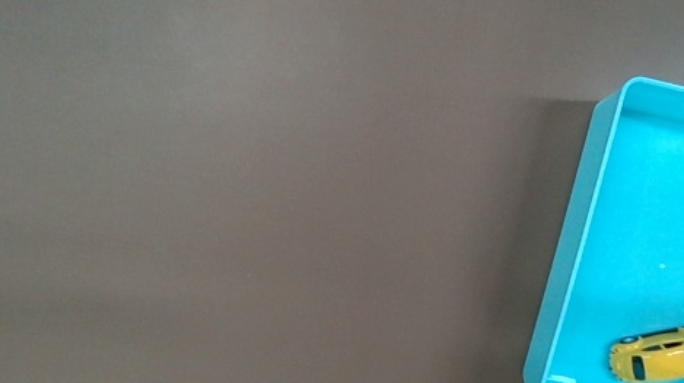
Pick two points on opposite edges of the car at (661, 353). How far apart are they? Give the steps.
Physical span ≈ 4.7 cm
Edge pixels: (657, 333), (667, 380)
Apparent span = sqrt((667 - 657)^2 + (380 - 333)^2) = 48 px
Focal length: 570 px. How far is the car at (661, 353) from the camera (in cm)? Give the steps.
Distance from the camera = focal length * physical span / apparent span = 570 * 4.7 / 48 = 55.8 cm
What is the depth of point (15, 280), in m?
0.589
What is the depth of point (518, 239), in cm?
58.1
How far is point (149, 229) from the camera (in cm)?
58.1
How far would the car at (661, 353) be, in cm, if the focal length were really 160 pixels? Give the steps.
Distance from the camera = focal length * physical span / apparent span = 160 * 4.7 / 48 = 15.7 cm
